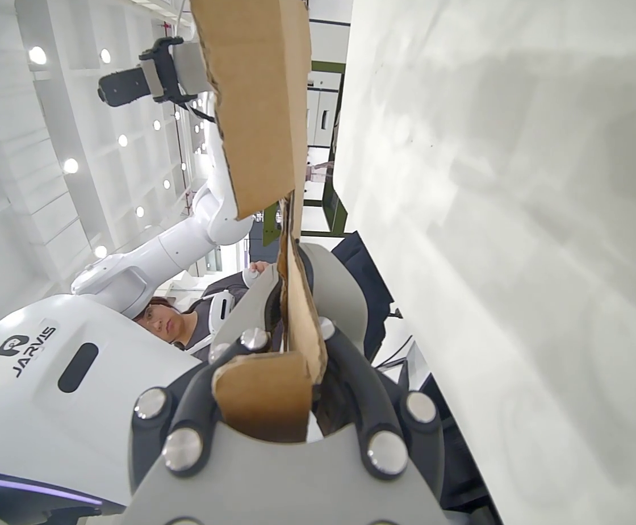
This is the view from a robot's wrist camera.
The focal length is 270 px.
Question: Point 15,293 is how far from the camera? In centimetres, please. Answer in a sentence.
Answer: The camera sees point 15,293 at a depth of 339.4 cm.

Question: I want to know how far point 8,119 is from the camera. In centimetres, please. Answer in a sentence.
Answer: Point 8,119 appears at a camera distance of 300.3 cm.

Question: I'd like the distance from the camera to point 509,116. In centimetres, please. Answer in a sentence.
Answer: Point 509,116 sits 17.6 cm from the camera.

Question: please estimate depth for point 367,494
In centimetres, please. Answer in a sentence.
Answer: Looking through the camera, point 367,494 is about 5.2 cm away.

